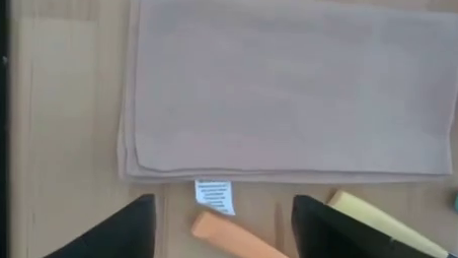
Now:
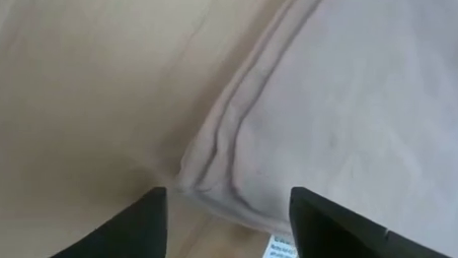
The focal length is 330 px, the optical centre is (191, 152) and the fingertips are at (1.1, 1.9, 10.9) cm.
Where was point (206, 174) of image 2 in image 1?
[129, 167]
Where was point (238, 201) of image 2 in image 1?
[151, 171]
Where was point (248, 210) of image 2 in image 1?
[163, 173]
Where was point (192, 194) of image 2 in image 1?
[123, 177]
